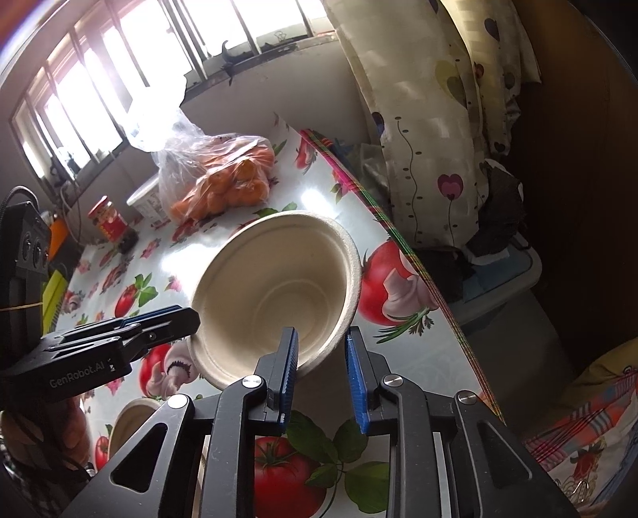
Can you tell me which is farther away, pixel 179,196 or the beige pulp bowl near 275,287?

Pixel 179,196

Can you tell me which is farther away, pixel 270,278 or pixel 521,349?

Pixel 521,349

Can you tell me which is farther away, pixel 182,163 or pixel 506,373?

Pixel 506,373

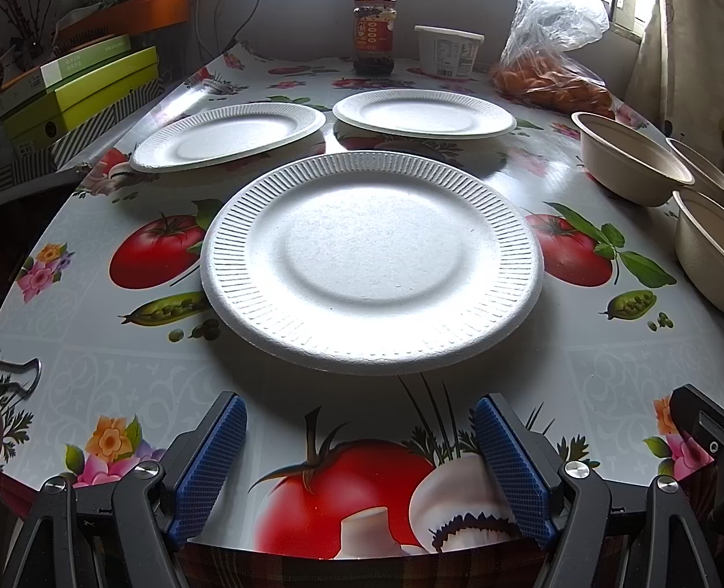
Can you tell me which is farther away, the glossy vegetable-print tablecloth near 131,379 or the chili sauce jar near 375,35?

The chili sauce jar

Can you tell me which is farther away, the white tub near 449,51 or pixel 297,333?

The white tub near 449,51

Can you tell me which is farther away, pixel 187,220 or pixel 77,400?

Pixel 187,220

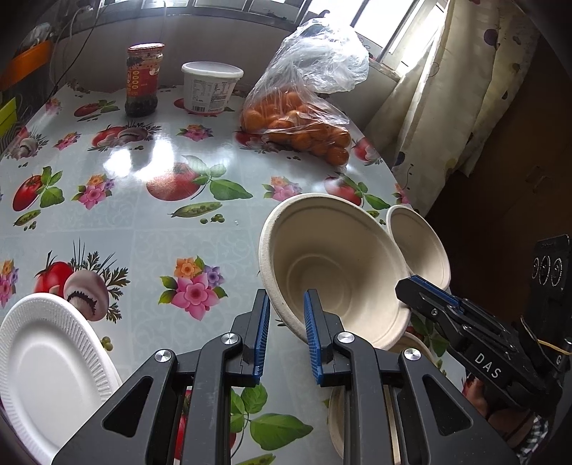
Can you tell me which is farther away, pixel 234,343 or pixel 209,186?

Pixel 209,186

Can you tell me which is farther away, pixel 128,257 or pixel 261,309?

Pixel 128,257

